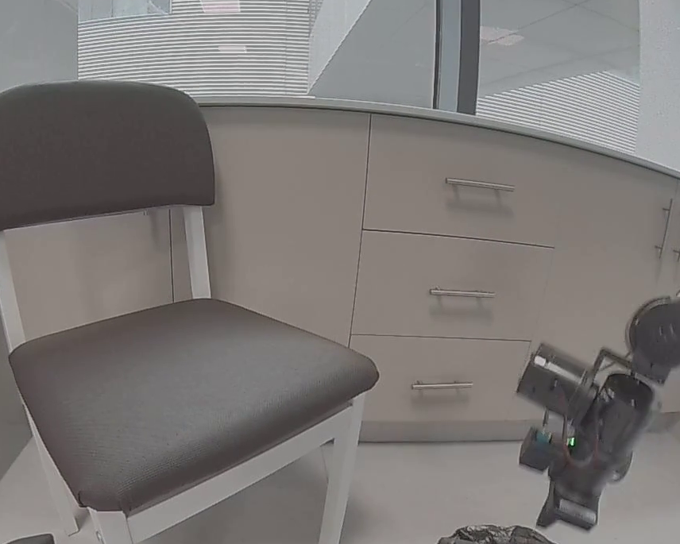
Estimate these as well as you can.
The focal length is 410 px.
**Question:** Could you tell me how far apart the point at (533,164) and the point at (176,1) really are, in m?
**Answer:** 1.176 metres

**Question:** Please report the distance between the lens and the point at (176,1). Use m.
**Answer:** 1.187 metres

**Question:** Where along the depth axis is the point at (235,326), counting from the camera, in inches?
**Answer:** 22.2 inches

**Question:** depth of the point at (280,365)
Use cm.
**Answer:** 45.2 centimetres

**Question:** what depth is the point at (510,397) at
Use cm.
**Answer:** 100.7 centimetres

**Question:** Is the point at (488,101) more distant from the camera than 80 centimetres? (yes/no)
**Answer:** Yes

